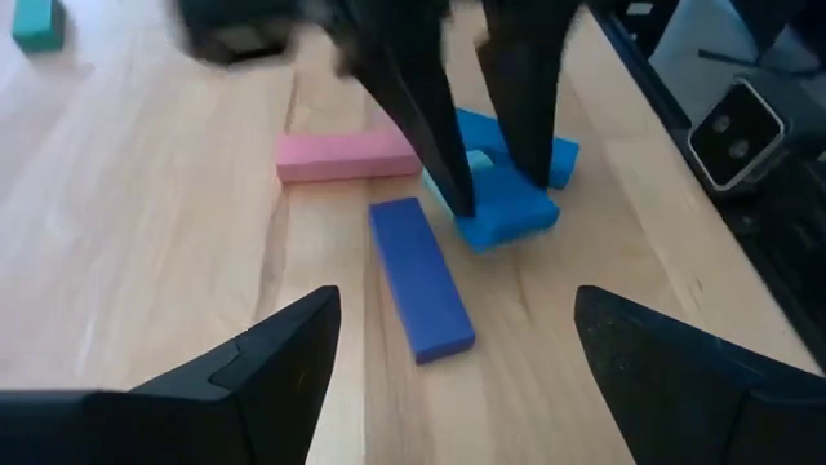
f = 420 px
A gripper starting at the camera moves straight at a fixed speed. Which of the blue block near (422, 288) or the green block near (39, 30) takes less time to reach?

the blue block

Looking at this photo, which side of the green block near (39, 30) holds the blue block near (422, 288), left or right?

right

If the photo were rotated a quarter turn clockwise, would the green block near (39, 30) end up nearer the top or bottom?

top

If the photo is revealed on screen with an upward wipe, which of the green block near (39, 30) or the blue block near (422, 288) shows up first?

the blue block

Under the rule 'ignore the green block near (39, 30) unless it is the nearer of it and the blue block near (422, 288) to the lens', is the green block near (39, 30) ignored?

yes

